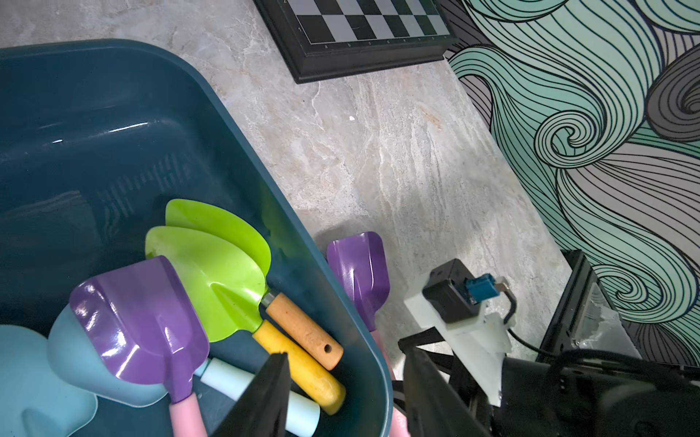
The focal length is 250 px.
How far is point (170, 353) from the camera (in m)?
0.182
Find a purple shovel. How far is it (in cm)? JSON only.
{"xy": [132, 308], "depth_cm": 17.0}
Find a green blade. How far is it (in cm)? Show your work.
Pixel: (222, 278)
Edges: (176, 227), (254, 331)
Size in pixels = √((254 − 176)² + (331 − 227)²) = 130 px
Actual size ≈ 10.4 cm
Depth = focal length × actual size / size in pixels = 250 × 10.4 / 130 = 20.0 cm
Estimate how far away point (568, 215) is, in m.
0.541
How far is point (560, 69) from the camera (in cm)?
45.3
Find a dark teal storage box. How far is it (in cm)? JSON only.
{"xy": [120, 134], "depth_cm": 21.8}
